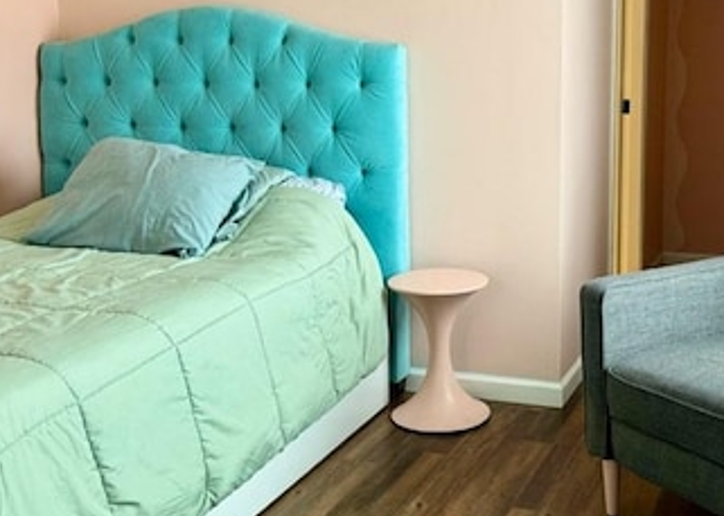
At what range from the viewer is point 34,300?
234 cm

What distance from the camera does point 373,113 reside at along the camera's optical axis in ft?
10.3

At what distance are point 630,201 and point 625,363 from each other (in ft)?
7.15

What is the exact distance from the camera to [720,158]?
474 centimetres

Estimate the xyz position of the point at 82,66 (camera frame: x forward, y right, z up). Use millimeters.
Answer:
(3546, -990, 691)

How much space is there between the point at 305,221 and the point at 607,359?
1.01m

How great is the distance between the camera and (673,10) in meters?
4.69

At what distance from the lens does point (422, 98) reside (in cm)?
319

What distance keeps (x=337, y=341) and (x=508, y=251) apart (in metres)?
0.71

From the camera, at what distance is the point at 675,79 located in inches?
189

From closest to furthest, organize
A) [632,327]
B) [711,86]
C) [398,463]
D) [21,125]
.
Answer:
1. [632,327]
2. [398,463]
3. [21,125]
4. [711,86]

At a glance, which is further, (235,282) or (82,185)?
(82,185)

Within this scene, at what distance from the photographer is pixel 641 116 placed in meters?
4.30

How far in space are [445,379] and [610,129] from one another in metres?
1.26

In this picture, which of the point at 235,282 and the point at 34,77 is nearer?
the point at 235,282

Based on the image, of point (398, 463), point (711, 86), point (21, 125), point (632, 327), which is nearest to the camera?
point (632, 327)

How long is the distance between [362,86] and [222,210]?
637 mm

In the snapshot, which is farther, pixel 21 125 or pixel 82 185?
pixel 21 125

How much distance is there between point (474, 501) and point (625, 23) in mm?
2387

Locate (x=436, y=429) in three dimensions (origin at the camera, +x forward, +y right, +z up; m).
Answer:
(3.07, 0.24, -0.53)

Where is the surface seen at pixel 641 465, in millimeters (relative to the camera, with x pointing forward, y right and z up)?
(2313, 673, -498)

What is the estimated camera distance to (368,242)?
321 centimetres

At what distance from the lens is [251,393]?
2.41m
